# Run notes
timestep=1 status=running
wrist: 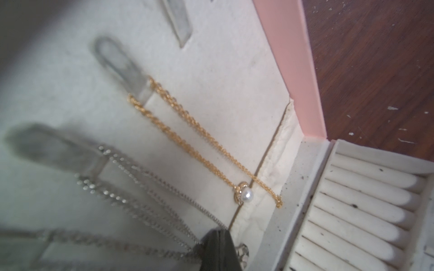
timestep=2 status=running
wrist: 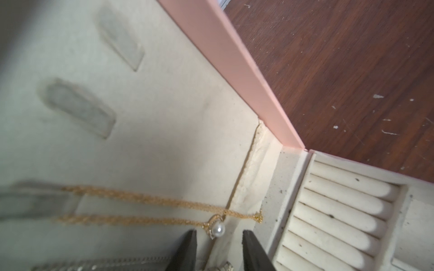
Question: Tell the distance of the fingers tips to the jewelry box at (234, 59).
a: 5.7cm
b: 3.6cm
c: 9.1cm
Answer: c

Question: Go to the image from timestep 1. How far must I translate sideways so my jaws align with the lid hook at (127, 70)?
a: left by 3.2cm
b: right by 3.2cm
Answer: a

